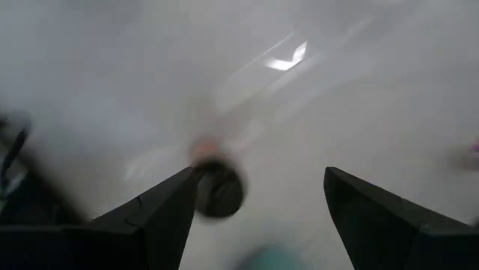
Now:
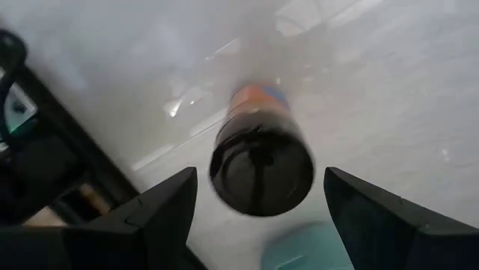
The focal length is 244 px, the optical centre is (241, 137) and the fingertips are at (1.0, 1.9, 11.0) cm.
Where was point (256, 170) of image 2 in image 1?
[211, 190]
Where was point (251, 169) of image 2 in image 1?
[207, 189]
